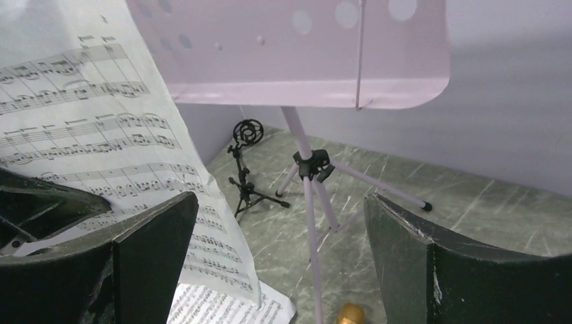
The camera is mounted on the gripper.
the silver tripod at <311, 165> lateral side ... right
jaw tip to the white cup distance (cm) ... Not visible.
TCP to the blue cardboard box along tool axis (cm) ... No blue cardboard box in view.
